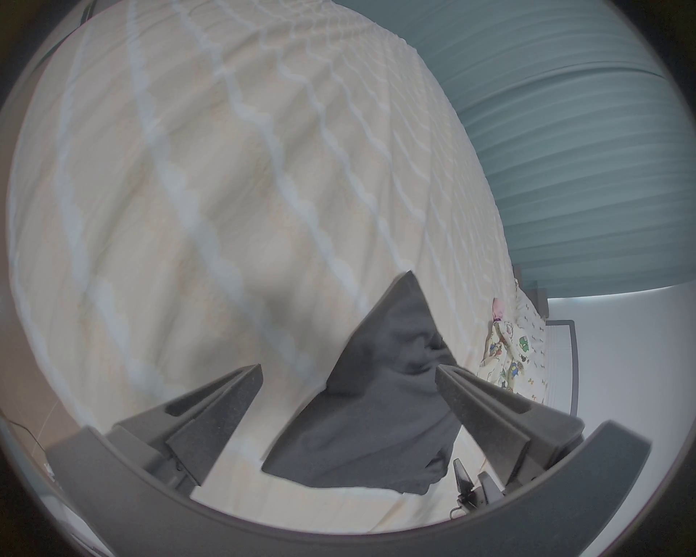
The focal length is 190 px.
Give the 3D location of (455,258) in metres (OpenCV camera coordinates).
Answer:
(0.203, -0.038, 0.322)

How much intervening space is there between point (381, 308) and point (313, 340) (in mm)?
68

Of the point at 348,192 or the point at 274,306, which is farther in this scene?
the point at 348,192

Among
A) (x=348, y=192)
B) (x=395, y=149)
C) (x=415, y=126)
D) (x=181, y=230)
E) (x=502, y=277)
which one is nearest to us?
(x=181, y=230)

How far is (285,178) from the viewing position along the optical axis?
13.0 cm

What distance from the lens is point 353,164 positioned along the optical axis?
17.8 centimetres

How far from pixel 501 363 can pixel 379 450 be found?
0.443 metres

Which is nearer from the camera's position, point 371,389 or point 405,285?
point 371,389

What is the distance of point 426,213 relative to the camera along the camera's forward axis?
255mm

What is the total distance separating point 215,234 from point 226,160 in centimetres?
5.3

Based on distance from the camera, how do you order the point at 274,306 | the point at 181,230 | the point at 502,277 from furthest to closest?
the point at 502,277 > the point at 274,306 > the point at 181,230

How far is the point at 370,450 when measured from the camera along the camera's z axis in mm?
142

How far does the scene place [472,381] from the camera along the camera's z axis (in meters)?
0.065

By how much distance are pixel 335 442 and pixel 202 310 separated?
0.140 meters

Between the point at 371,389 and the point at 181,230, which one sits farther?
the point at 371,389

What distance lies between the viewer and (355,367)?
143mm

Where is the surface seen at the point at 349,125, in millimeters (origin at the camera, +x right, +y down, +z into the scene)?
(2, -176, 178)

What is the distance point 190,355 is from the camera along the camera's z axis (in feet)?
0.277

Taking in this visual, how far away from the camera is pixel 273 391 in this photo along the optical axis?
0.113m

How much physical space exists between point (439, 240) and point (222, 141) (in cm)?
30.1

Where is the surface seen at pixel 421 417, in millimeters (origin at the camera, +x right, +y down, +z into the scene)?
(89, 168, 186)

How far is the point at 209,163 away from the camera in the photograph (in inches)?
3.66

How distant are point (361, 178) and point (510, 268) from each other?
115.8 centimetres
